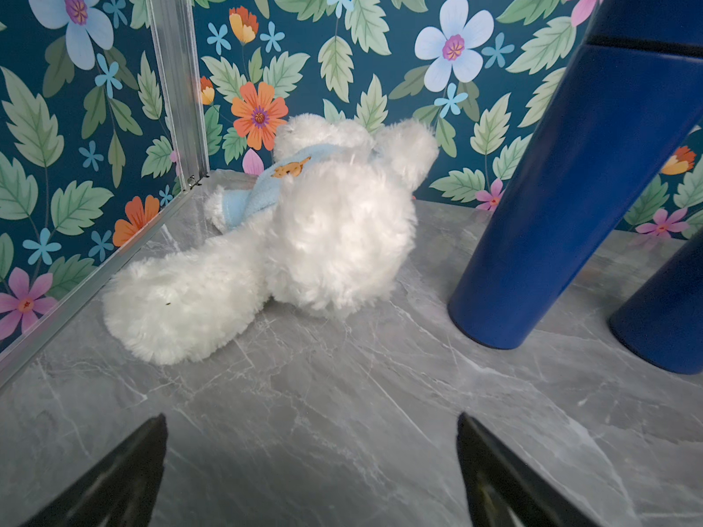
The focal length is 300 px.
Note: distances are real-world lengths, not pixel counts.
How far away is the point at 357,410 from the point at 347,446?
0.023m

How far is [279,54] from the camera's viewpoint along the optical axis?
1.270 feet

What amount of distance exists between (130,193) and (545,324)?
1.581ft

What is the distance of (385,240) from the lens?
0.125 metres

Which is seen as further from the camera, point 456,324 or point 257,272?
point 456,324

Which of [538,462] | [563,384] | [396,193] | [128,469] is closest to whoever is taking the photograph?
[128,469]

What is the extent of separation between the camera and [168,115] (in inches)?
15.52

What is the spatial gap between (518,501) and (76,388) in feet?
0.794

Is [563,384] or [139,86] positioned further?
[139,86]

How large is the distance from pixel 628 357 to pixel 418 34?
1.267 ft

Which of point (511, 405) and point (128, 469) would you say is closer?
point (128, 469)

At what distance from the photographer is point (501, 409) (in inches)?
8.72

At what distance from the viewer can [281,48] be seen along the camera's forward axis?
15.11 inches

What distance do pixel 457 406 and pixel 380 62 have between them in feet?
1.264

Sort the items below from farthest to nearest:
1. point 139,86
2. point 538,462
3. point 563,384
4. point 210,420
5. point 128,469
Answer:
point 139,86, point 563,384, point 538,462, point 210,420, point 128,469

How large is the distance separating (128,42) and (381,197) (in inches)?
15.13

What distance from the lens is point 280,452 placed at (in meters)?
0.170

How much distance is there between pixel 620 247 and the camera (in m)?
0.456

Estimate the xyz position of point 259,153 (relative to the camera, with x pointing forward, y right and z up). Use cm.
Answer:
(45.9, -15.1, 16.5)

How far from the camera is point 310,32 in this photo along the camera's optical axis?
14.72 inches

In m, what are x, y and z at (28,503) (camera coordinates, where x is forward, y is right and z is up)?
(0.129, -0.164, -0.115)

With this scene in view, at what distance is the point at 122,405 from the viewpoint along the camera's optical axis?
17.1 cm

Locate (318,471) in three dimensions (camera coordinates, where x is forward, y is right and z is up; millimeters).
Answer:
(167, -20, -112)
